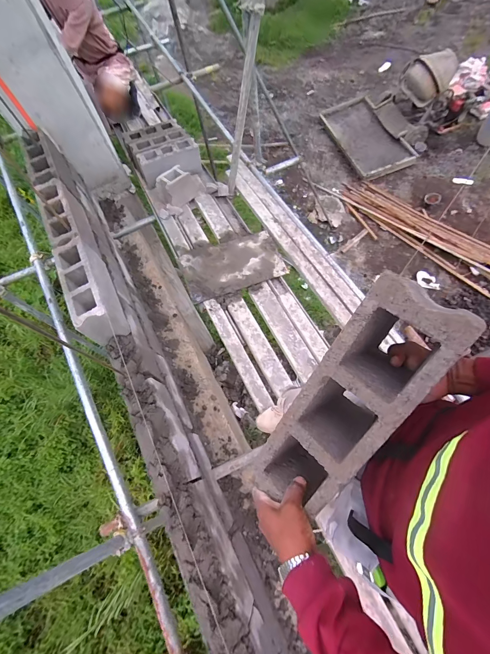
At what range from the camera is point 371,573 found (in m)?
0.52

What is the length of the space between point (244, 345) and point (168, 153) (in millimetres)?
1514

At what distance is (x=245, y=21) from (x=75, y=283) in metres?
1.64

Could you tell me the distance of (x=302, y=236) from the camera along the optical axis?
6.221 feet

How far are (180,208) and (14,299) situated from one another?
4.454 feet

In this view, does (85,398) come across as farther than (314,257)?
No

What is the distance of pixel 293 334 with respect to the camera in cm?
160.1

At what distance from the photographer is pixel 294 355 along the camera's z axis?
1.55 meters

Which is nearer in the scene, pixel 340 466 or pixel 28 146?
pixel 340 466

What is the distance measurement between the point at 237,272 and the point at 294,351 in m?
0.60

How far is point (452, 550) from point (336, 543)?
495 mm

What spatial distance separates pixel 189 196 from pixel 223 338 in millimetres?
1186

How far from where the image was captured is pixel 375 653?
30.7 centimetres

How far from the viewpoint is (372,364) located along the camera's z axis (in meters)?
0.45

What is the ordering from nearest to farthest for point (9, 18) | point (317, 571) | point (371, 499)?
1. point (317, 571)
2. point (371, 499)
3. point (9, 18)

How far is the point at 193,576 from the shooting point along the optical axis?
862 mm

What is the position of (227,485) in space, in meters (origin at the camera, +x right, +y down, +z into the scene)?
(-0.086, 0.769, 1.411)

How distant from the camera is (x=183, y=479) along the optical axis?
1.01m

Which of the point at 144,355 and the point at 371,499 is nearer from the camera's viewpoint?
the point at 371,499

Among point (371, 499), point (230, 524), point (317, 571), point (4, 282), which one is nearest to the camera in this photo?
point (317, 571)

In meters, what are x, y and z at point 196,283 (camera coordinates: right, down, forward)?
(-0.286, -0.255, 1.723)

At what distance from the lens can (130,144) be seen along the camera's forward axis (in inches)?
87.01

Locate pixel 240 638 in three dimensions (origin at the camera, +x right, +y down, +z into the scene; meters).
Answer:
(-0.014, 0.884, 0.826)
